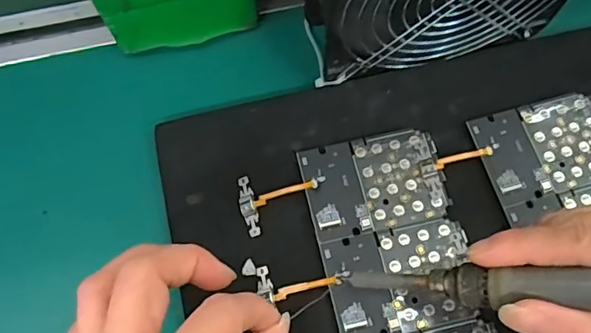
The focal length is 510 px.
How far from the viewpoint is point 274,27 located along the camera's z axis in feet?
1.130

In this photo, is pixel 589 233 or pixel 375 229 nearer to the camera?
pixel 589 233

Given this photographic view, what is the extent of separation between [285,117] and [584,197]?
0.180 m

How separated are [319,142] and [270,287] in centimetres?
9.0

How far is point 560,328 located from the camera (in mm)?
198

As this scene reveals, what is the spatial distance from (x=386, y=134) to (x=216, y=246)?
0.394 feet

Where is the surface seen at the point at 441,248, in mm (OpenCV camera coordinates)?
(81, 46, 282)

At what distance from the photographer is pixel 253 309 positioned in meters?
0.208

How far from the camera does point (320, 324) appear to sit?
0.271 m

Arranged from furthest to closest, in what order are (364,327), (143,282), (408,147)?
(408,147)
(364,327)
(143,282)

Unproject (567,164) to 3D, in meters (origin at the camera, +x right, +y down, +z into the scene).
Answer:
(0.158, -0.001, 0.297)

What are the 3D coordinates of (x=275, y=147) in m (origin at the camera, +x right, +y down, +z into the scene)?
(-0.012, -0.012, 0.305)

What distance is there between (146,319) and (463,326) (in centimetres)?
16.5

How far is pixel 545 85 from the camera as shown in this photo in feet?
1.038

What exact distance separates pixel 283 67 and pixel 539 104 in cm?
16.3

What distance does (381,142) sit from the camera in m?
0.304

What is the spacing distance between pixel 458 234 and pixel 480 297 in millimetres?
67

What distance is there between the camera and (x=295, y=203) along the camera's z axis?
0.960 feet

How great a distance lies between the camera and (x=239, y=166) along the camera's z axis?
0.302 m

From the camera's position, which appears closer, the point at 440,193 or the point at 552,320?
the point at 552,320

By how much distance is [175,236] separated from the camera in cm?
29.1

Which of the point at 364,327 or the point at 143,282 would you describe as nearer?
the point at 143,282

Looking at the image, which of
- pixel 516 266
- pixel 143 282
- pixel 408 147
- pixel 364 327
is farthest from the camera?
pixel 408 147
